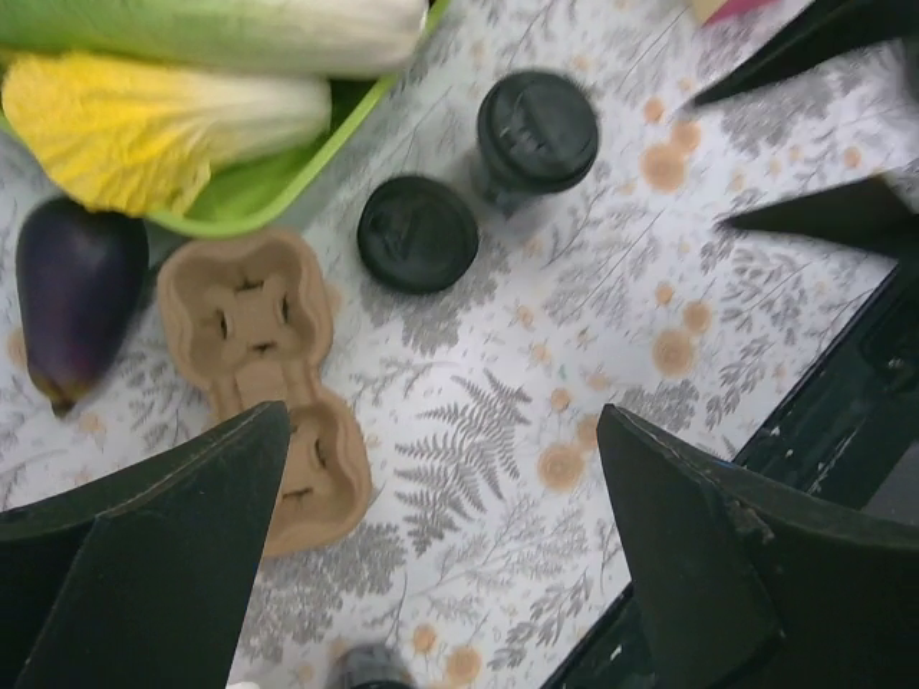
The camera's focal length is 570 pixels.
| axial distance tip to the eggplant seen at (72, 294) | 17 centimetres |
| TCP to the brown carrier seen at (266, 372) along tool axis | 14 centimetres |
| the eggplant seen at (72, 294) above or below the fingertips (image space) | above |
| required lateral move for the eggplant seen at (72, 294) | left |
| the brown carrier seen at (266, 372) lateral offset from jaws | left by 12 centimetres |
